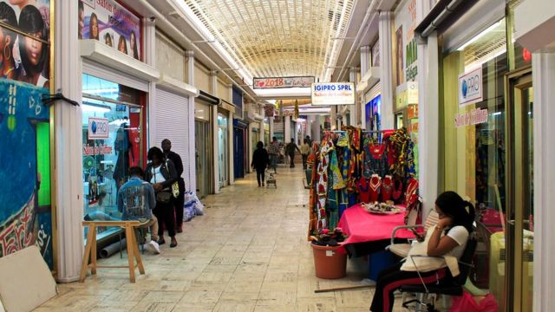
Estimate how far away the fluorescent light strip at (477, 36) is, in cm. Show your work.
Opposite edges: (456, 50), (503, 21)
Physical size ~ 43.2 cm
Size in pixels = sqrt((503 - 456)**2 + (50 - 21)**2) = 55 px
Focal length ~ 450 px
Distance = focal length * physical size / size in pixels = 450 * 43.2 / 55 = 353.5 cm
